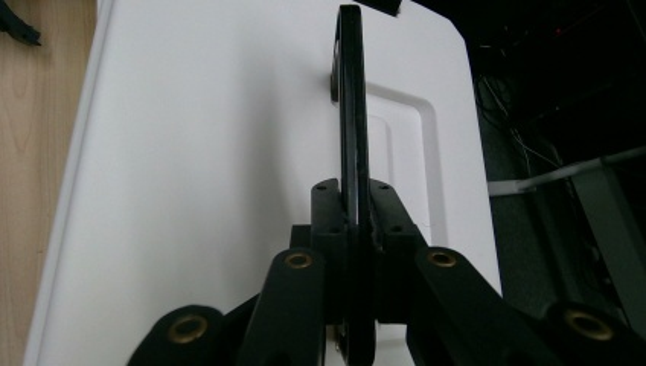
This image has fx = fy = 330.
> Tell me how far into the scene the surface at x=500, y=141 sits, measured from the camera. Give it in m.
approximately 1.67m
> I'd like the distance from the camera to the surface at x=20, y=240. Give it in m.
approximately 0.25m
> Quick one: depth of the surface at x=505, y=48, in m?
approximately 1.76m
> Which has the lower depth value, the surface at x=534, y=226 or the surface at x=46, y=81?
the surface at x=46, y=81
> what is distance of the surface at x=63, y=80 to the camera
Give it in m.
approximately 0.30m
